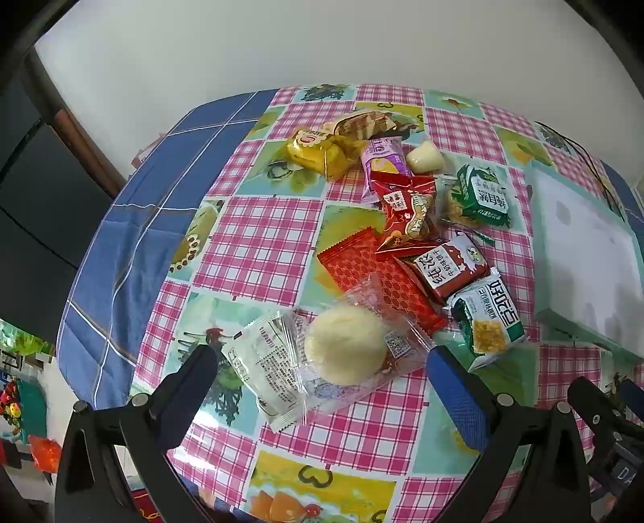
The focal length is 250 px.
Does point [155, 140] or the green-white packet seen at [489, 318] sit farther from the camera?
Point [155, 140].
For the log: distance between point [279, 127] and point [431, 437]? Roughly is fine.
47 centimeters.
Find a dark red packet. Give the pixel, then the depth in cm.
[447, 270], 20 centimeters
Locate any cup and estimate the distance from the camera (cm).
Can't see any cup.
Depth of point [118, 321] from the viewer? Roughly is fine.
25 centimeters.
